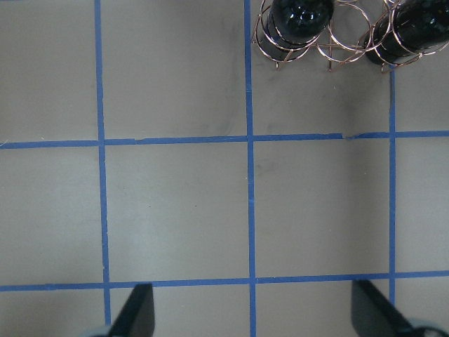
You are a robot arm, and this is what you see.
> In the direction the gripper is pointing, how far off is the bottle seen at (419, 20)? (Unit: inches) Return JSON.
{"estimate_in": 9.4}
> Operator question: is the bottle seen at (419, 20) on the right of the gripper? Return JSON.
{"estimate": true}
